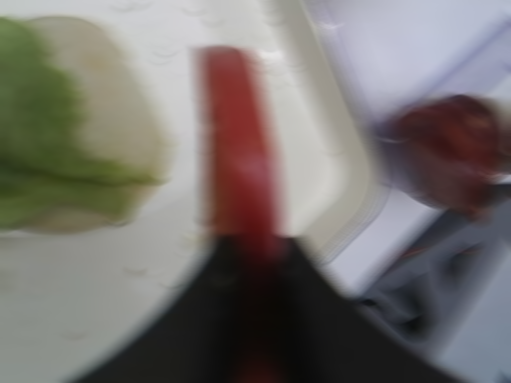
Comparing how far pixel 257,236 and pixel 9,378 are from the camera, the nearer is pixel 257,236.
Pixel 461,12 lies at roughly 333 millimeters from the camera.
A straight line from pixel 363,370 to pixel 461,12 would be 324 millimeters long.
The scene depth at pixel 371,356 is 71 millimeters.
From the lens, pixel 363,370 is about 67 millimeters away.
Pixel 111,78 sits 213 millimeters from the camera.
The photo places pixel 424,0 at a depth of 314 millimeters.
